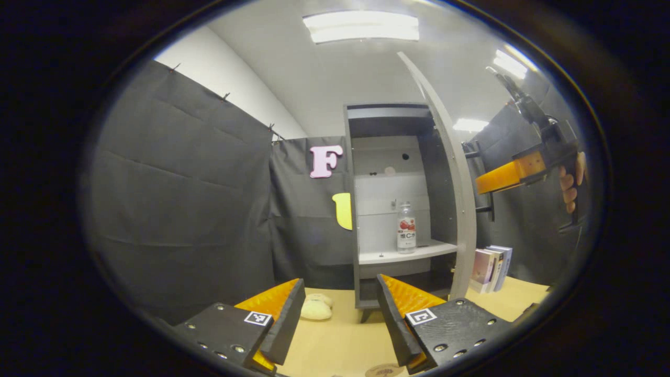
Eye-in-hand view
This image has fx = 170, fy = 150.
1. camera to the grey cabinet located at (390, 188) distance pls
763 millimeters.
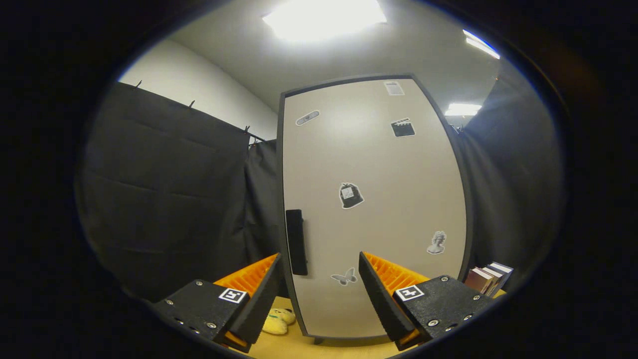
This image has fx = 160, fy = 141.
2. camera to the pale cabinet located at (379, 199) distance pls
257 millimeters.
